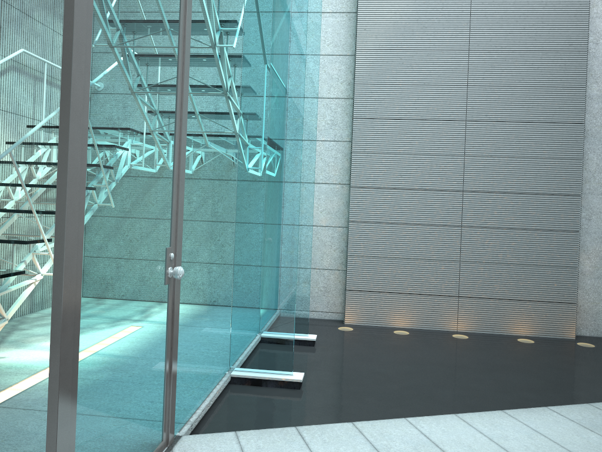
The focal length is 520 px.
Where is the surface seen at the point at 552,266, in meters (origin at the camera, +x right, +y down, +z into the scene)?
(2.18, 0.51, 4.51)

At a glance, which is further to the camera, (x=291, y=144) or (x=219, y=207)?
(x=291, y=144)

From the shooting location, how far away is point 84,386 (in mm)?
1424

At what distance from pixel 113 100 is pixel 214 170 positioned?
1.09 metres

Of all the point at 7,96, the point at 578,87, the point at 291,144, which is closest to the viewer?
the point at 291,144

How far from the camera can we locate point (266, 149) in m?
3.06

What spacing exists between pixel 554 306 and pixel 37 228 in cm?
449

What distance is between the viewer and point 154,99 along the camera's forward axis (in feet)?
5.97

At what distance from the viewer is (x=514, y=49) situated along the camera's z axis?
14.9 feet

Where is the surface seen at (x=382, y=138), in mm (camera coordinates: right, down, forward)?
(732, -628, 4683)

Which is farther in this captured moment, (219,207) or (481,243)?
(481,243)

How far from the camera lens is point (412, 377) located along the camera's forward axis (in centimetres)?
328

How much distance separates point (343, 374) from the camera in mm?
3281

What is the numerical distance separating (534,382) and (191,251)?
237cm

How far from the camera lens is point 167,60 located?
192cm

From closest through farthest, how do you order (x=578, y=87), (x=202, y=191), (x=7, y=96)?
1. (x=202, y=191)
2. (x=7, y=96)
3. (x=578, y=87)

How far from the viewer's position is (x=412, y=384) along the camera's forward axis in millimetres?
3157

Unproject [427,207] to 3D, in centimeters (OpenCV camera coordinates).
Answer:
(112, 0, 464)

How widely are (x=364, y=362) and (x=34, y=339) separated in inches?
89.2

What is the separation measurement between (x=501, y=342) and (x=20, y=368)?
3.51 m

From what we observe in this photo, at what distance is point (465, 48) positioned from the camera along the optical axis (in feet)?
15.1

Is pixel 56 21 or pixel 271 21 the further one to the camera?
pixel 56 21

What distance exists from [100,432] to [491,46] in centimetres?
433
